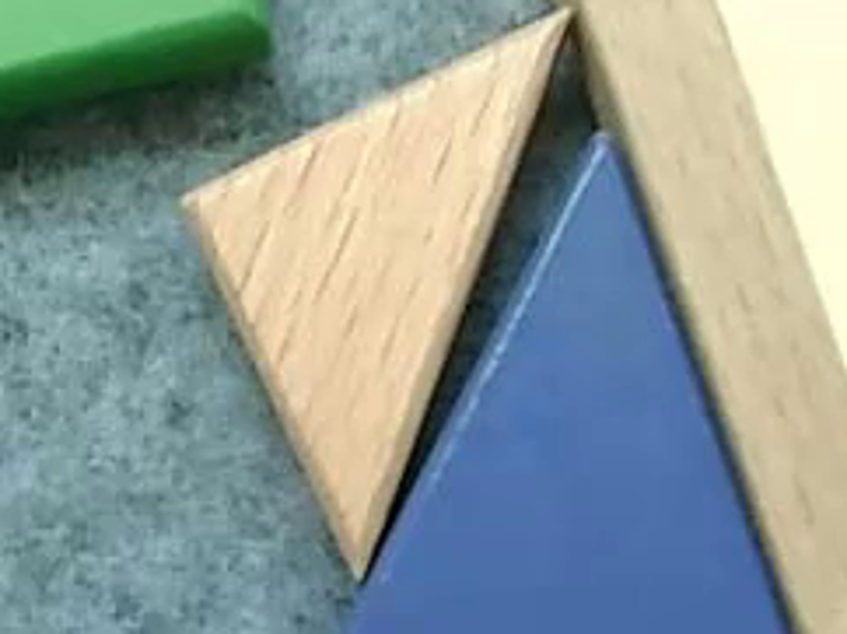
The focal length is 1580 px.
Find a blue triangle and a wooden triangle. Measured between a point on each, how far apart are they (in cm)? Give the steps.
Blue triangle: pixel (568, 614), depth ≈ 12.0 cm
Wooden triangle: pixel (344, 239), depth ≈ 12.5 cm
Offset across the image ≈ 3.4 cm
Depth offset = 12.5 − 12.0 = 0.5 cm
Distance = √(offset across the image² + depth offset²) = √(3.4² + 0.5²) = 3.4 cm
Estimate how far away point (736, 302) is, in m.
0.12
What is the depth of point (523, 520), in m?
0.12
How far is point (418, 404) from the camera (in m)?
0.12
